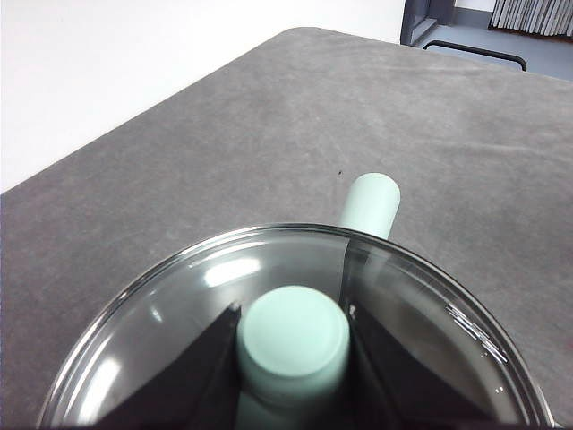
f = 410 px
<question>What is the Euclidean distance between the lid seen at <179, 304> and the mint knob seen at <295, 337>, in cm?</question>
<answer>It's about 8.7 cm.</answer>
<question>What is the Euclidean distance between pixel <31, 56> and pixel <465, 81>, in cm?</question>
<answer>It's about 55.4 cm.</answer>
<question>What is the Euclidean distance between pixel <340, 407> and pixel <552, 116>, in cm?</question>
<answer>It's about 56.7 cm.</answer>
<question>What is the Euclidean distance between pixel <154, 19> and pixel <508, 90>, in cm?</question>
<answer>It's about 49.2 cm.</answer>
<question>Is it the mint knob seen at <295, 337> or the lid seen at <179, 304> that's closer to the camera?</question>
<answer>The mint knob.</answer>
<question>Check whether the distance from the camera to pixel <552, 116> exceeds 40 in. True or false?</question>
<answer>false</answer>
